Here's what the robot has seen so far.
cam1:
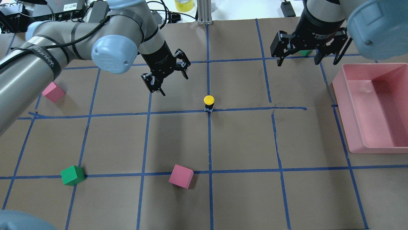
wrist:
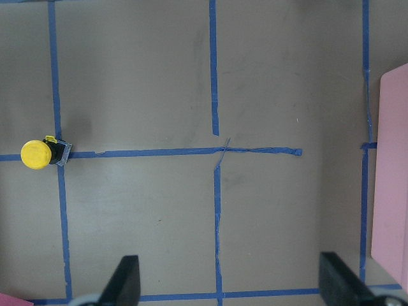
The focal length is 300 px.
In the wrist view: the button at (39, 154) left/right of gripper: left
